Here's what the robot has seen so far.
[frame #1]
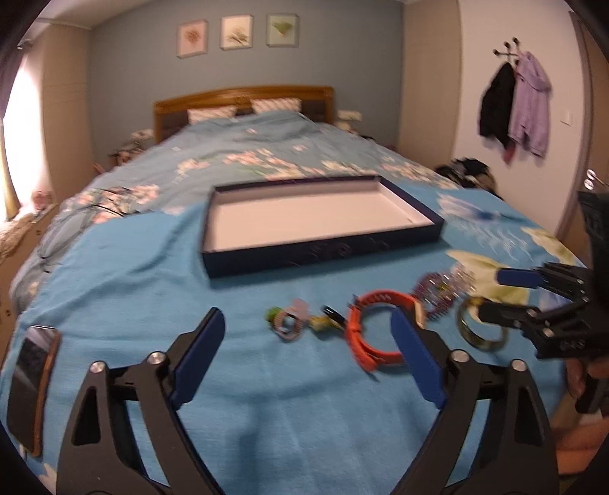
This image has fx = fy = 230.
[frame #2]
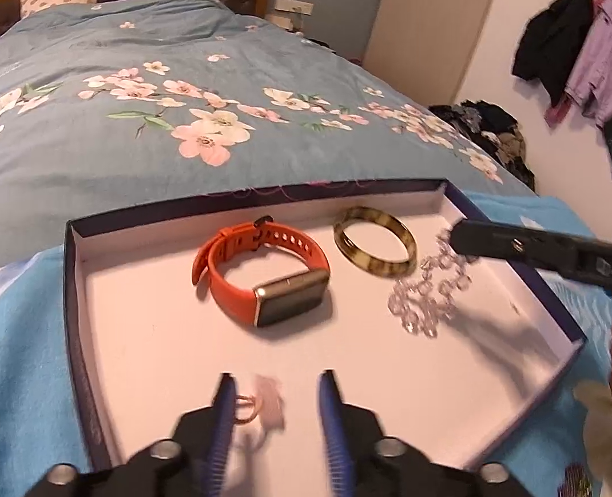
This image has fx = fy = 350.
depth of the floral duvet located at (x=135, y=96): 45.7 cm
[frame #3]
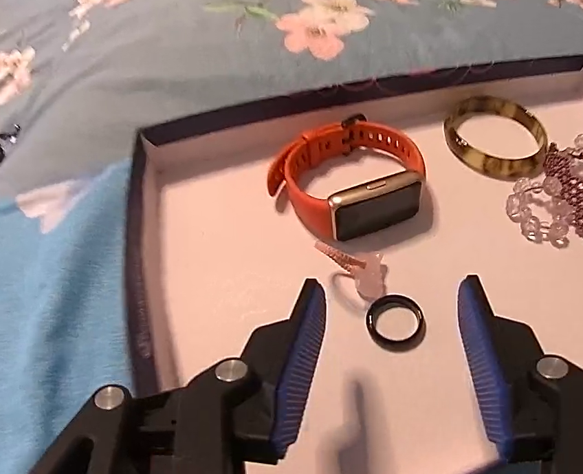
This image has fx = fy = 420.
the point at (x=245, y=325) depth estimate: 16.9 cm
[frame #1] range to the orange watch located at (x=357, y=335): 15.6 cm
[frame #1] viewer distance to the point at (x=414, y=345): 8.2 cm
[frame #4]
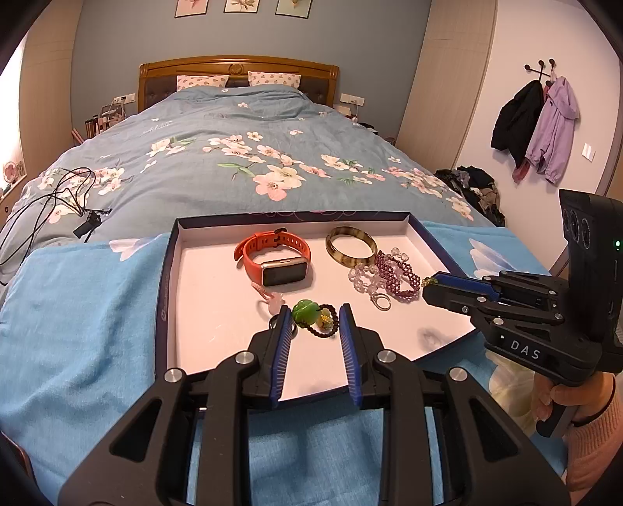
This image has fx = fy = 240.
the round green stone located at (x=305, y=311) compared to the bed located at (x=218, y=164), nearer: The round green stone
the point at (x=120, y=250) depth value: 20.3 cm
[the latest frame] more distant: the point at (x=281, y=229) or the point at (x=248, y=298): The point at (x=281, y=229)
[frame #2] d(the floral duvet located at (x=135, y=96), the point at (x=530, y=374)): 58.1 cm
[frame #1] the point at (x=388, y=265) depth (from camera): 24.3 cm
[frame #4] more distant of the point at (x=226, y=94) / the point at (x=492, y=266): The point at (x=226, y=94)
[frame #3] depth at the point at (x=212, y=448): 6.5 cm
